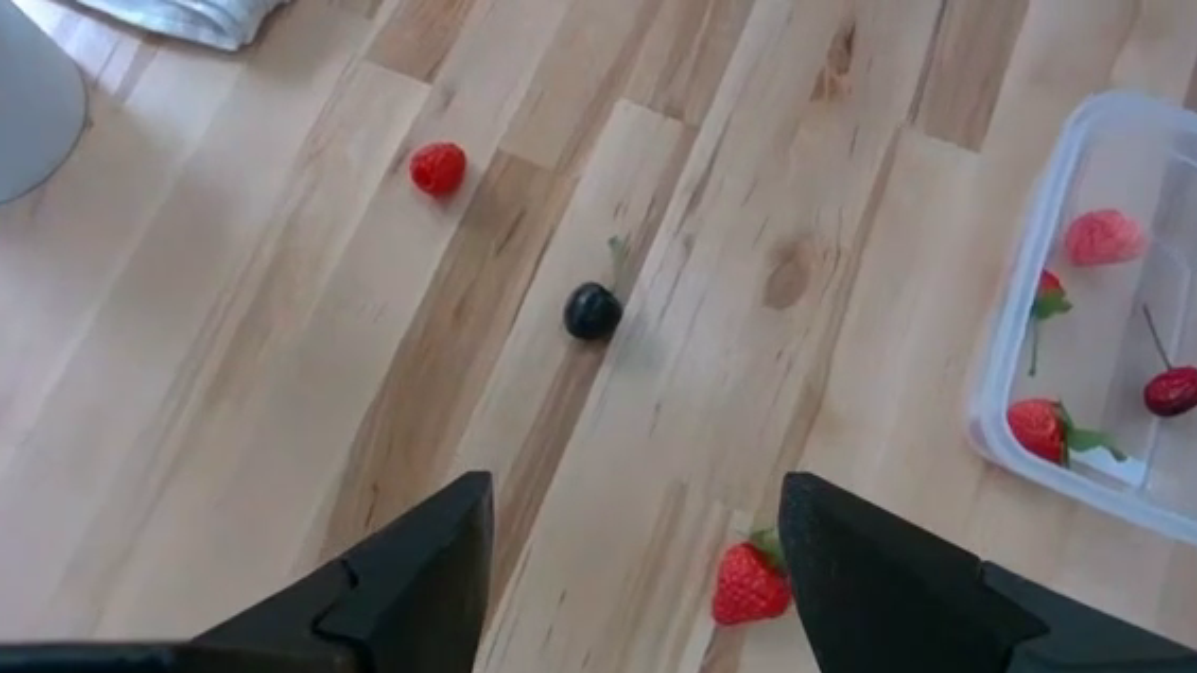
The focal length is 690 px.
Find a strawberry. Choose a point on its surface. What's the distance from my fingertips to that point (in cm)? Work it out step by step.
Where the fingertips would meet: at (652, 508), depth: about 11.0 cm
Strawberry: at (752, 584), depth: about 26.9 cm
Ahead = object depth - fingertip depth = 26.9 - 11.0 = 15.9 cm
Right of the fingertips: about 5.4 cm
Down from the fingertips: about 5.8 cm
Straight-line distance = sqrt(ahead^2 + right^2 + down^2) = sqrt(15.9^2 + 5.4^2 + 5.8^2) = 17.8 cm
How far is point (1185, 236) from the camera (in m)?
0.332
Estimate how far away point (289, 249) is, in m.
0.323
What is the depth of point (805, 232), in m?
0.330
